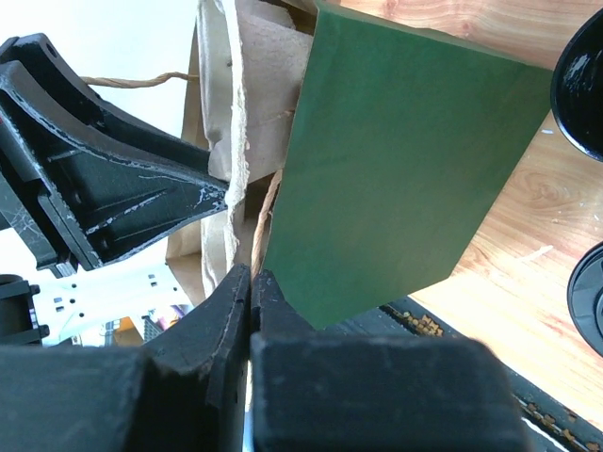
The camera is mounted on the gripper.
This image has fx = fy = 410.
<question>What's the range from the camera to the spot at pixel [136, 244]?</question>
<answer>20.7 centimeters.</answer>
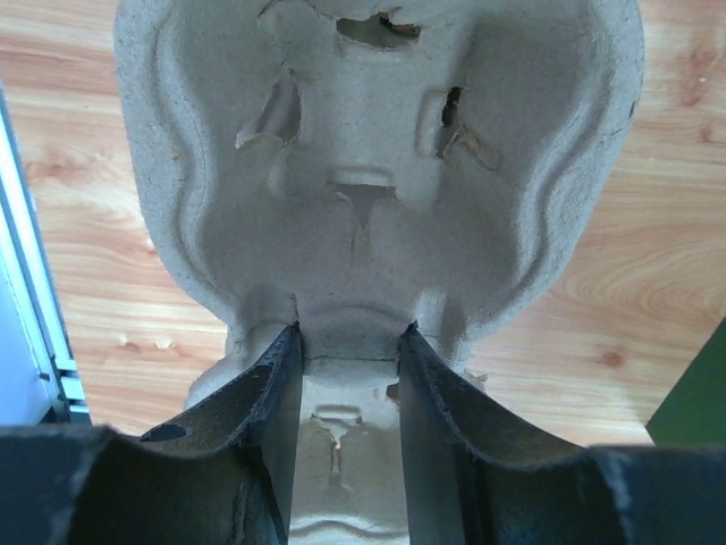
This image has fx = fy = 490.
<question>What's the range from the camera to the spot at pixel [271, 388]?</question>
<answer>9.3 centimeters.</answer>
